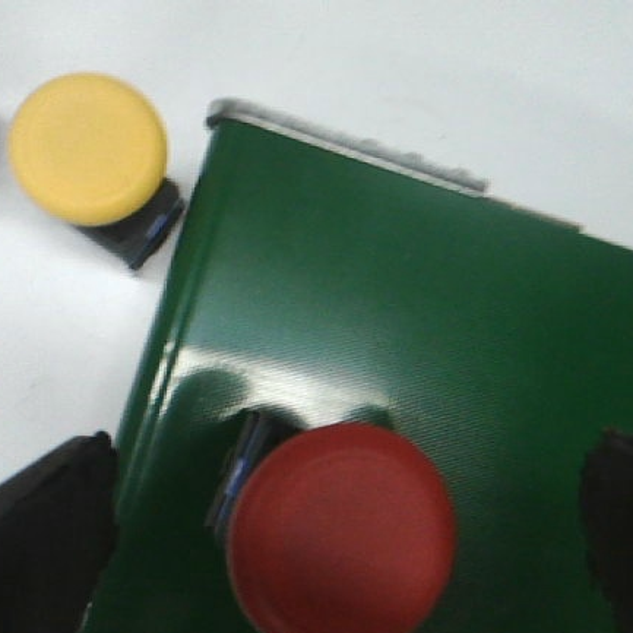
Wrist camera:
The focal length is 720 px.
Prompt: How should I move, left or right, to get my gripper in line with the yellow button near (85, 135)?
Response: Left.

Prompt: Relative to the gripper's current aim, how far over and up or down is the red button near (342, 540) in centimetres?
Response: 0.2 centimeters to the left / 1.0 centimeters down.

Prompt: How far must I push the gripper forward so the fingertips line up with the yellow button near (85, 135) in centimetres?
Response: Approx. 9.2 centimeters.

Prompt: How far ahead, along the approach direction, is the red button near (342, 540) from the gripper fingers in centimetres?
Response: Approx. 0.9 centimeters.

